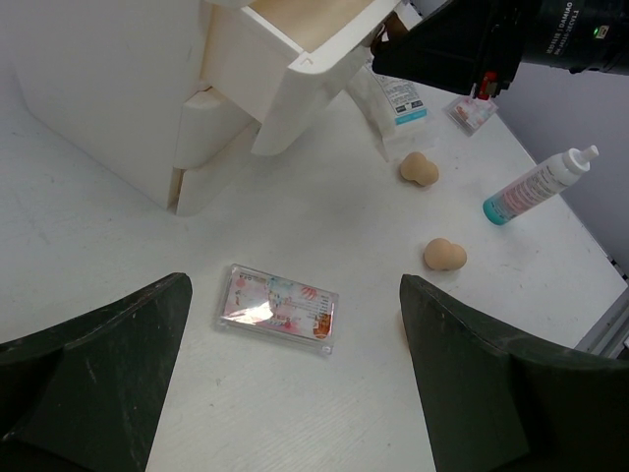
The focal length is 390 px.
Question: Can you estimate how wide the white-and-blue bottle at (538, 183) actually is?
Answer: 43 millimetres

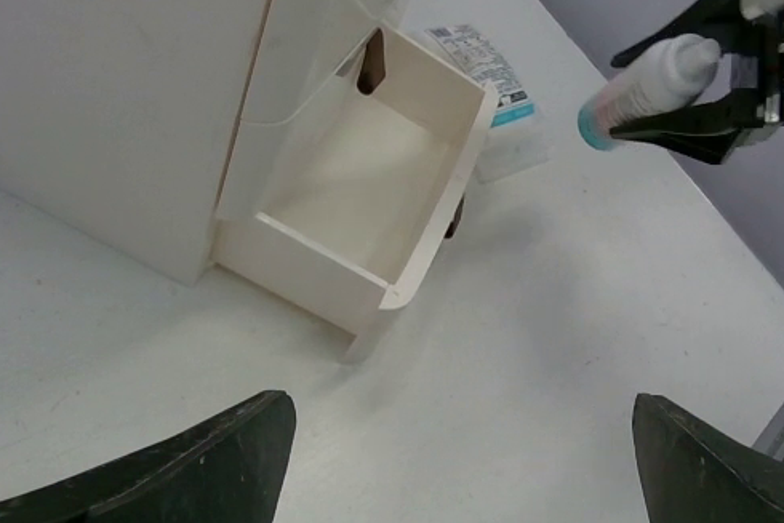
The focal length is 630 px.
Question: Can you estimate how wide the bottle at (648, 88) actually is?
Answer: 38 millimetres

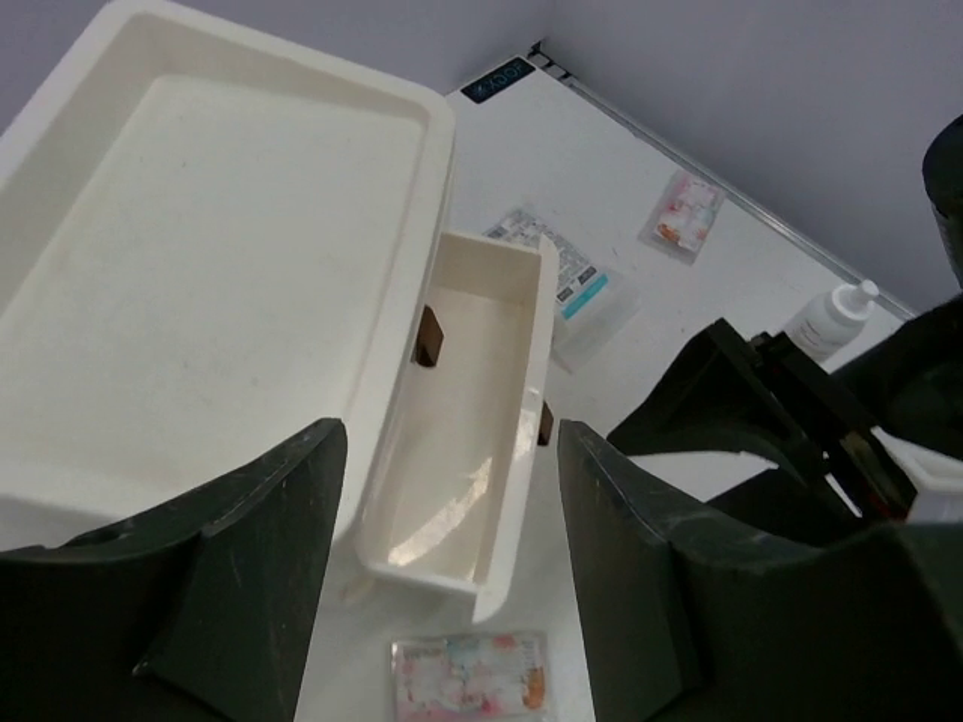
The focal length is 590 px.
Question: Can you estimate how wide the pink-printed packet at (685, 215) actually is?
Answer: 64 millimetres

